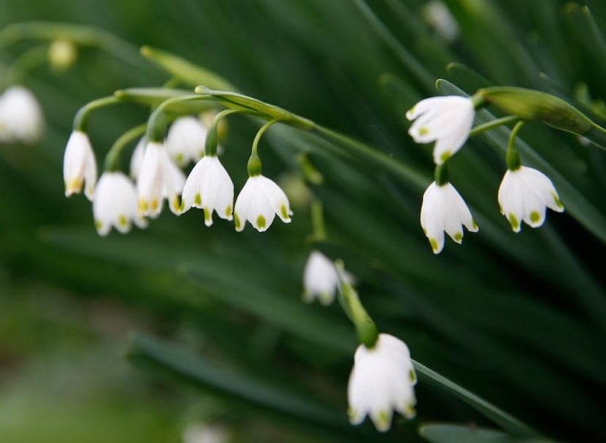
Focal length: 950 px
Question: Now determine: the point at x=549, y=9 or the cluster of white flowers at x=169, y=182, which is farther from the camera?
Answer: point at x=549, y=9

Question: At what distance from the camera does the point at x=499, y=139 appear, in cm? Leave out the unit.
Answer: 19.7

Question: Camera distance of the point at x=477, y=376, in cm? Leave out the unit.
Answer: 25.0

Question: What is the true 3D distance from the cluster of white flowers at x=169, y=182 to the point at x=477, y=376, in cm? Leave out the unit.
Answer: 10.1

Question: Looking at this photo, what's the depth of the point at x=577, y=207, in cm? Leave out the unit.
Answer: 20.2

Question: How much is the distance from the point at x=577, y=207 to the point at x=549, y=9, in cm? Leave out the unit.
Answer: 9.0

